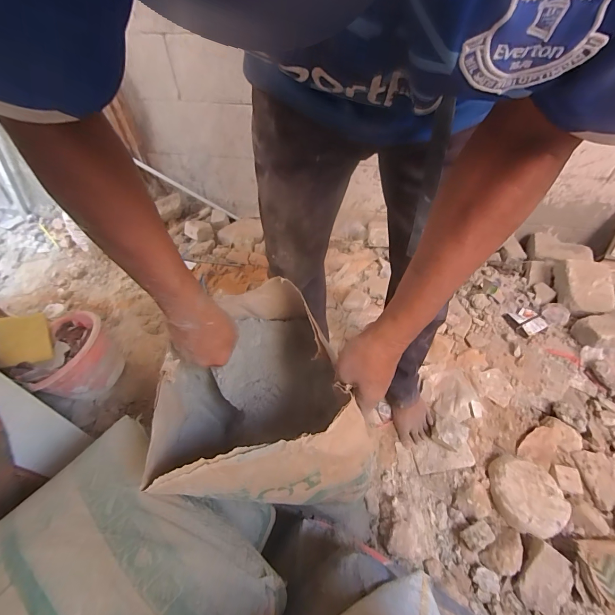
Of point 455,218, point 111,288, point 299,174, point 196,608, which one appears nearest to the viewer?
point 455,218

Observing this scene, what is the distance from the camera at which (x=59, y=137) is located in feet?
0.879

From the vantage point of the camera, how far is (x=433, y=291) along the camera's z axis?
0.344 metres

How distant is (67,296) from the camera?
129.3 cm

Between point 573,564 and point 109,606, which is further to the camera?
point 573,564

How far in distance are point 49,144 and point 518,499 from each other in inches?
37.83

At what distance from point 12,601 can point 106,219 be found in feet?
1.427

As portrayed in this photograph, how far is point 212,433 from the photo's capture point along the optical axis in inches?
20.10

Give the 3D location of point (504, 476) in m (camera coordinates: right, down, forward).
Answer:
(0.447, 0.383, 0.740)

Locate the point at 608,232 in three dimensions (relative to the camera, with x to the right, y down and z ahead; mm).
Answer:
(1125, -281, 1221)

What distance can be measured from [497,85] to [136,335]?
1112 mm

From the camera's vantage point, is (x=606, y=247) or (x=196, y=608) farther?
(x=606, y=247)

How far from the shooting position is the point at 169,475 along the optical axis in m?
0.353

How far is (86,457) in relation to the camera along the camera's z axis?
48.7 cm

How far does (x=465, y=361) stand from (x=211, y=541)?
2.697 feet

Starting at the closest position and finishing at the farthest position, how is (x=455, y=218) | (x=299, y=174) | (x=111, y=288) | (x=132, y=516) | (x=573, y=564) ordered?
1. (x=455, y=218)
2. (x=132, y=516)
3. (x=299, y=174)
4. (x=573, y=564)
5. (x=111, y=288)

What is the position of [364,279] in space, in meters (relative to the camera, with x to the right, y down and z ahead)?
(0.219, -0.109, 1.257)

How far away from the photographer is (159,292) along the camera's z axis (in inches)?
14.81

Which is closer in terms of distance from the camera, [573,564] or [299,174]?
[299,174]

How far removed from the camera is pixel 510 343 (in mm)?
1022

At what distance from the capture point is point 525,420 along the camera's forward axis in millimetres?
869

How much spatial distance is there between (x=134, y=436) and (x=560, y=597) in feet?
2.697

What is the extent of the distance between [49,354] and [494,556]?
1.121 m
